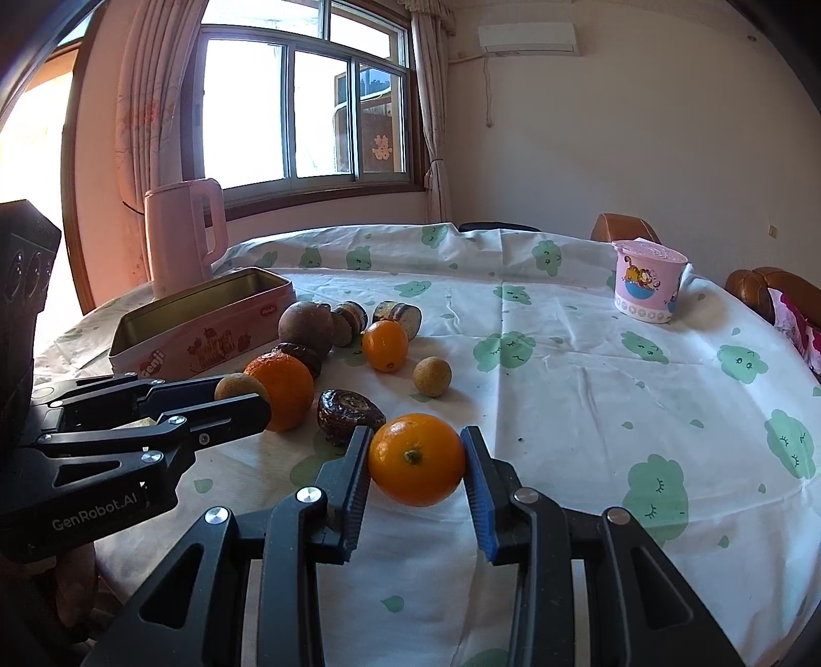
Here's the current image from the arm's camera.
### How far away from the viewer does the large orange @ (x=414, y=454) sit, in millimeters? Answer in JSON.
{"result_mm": 93}

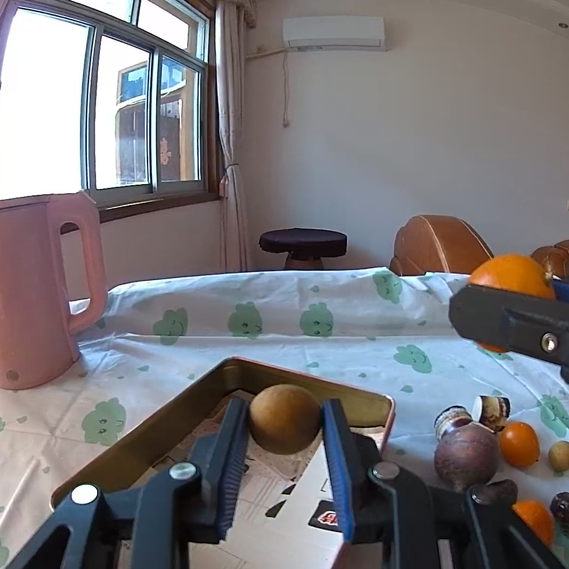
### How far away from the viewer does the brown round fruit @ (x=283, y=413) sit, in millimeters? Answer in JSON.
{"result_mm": 108}

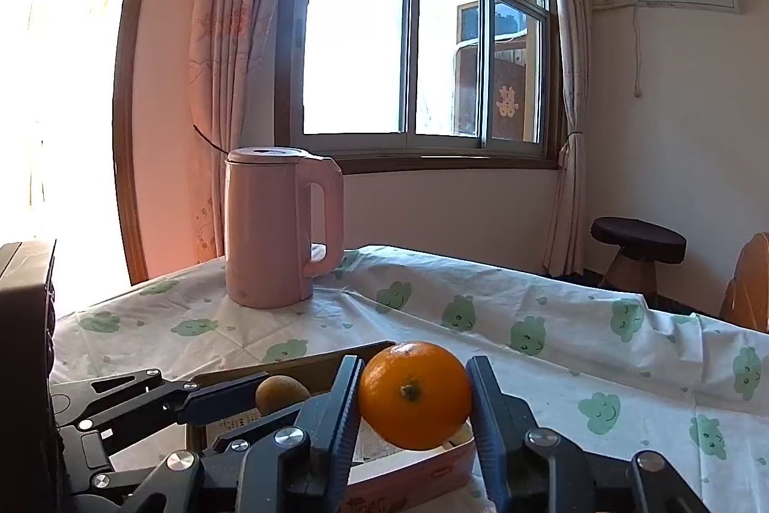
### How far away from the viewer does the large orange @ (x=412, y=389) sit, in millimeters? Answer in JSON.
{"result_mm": 93}

